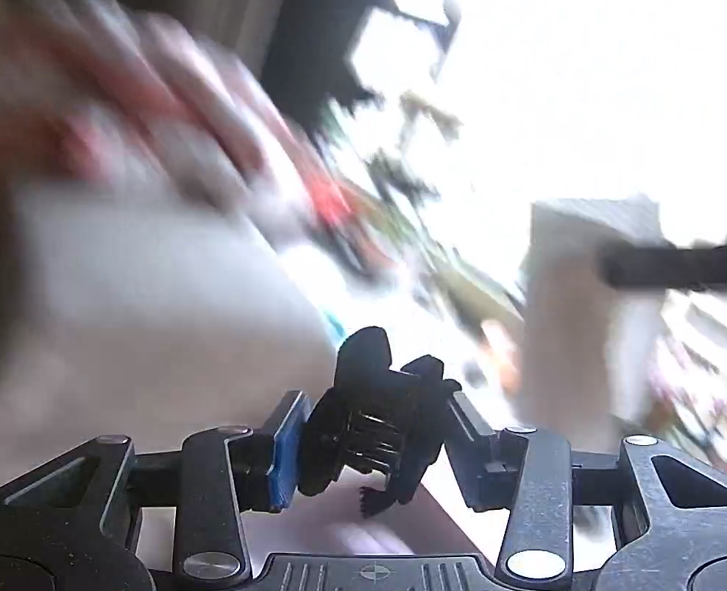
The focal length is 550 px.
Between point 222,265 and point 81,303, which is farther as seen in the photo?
point 222,265

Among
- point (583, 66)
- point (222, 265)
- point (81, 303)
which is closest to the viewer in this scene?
point (81, 303)

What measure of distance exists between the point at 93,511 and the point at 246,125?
510 millimetres

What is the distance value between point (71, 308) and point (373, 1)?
0.898m

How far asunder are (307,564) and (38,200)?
1.394ft

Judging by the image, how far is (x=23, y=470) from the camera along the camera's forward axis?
0.315 m

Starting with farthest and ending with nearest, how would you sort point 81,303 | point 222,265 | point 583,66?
point 583,66 → point 222,265 → point 81,303

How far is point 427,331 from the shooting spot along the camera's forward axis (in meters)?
2.297

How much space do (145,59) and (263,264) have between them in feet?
0.812

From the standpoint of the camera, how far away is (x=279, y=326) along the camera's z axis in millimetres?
425

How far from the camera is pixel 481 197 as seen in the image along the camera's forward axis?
2536 millimetres

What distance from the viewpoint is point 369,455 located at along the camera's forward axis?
0.134 metres

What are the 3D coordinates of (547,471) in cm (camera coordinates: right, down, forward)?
(3.0, 2.9, 8.5)

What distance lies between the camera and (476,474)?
100mm

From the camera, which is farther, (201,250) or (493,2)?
(493,2)

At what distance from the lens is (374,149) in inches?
101.68

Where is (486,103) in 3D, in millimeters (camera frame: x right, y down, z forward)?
(638, -992, 2713)

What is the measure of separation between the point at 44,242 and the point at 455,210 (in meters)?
2.373

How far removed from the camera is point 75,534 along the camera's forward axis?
6.2 cm

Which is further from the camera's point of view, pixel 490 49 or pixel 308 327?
pixel 490 49

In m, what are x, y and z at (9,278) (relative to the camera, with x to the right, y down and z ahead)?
(-0.260, -0.011, 0.347)

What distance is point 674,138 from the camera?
212.5cm

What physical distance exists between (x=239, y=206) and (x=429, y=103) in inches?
83.40
